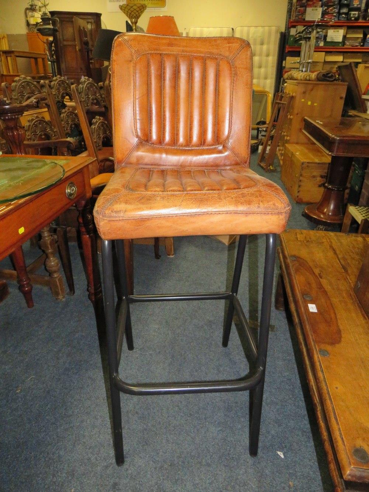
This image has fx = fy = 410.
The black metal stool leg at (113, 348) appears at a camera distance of 1184 mm.
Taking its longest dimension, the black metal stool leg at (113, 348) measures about 640 mm.
